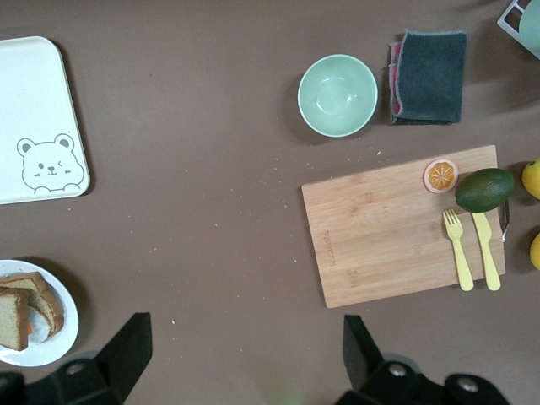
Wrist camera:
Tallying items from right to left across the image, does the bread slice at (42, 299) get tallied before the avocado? No.
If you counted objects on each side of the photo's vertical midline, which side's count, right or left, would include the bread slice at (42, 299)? Left.
